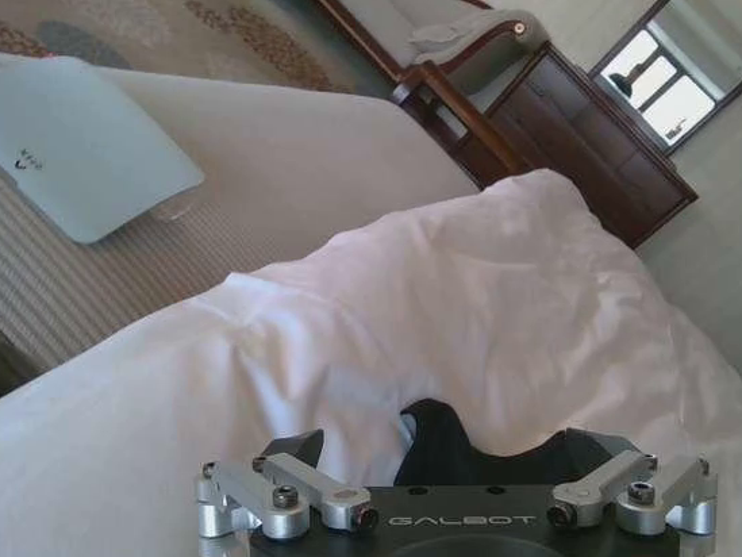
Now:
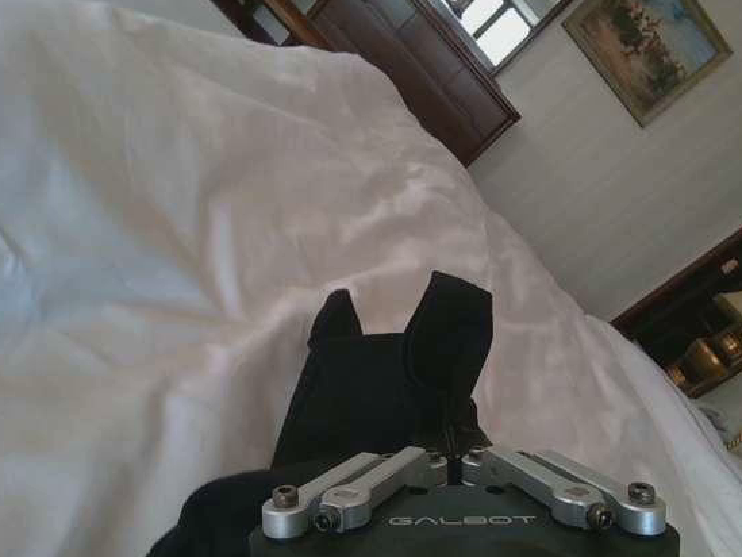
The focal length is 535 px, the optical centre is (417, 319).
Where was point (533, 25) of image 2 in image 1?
[716, 99]
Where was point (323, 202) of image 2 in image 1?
[548, 344]
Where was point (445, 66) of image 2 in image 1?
[618, 151]
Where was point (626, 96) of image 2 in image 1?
out of view
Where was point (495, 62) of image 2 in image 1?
[669, 141]
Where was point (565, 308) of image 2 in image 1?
out of view
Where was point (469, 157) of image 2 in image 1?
[639, 239]
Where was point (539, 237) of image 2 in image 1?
[716, 316]
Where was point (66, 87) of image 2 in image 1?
[425, 315]
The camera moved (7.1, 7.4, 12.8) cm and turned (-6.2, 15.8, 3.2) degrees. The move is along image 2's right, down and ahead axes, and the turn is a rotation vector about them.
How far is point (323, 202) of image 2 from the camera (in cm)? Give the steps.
Match in image 1: (548, 344)
Lens distortion: small
With the camera's turn undone = (548, 344) rotated by (6.2, -15.8, -3.2) degrees = (397, 283)
Parallax in y = 283 - 202 = 81 px
Pixels from centre = 283 - 319 = -36 px
Depth = (focal length * move down - pixels from centre * move ahead) / parallax = (535 * 7.4 - (-36) * 12.8) / 81 = (3959 - (-460.8)) / 81 = 4419.8 / 81 = 54.6 cm
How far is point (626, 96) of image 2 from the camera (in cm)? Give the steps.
Match in image 1: out of view, so can't triangulate
Estimated depth ≈ 319.8 cm
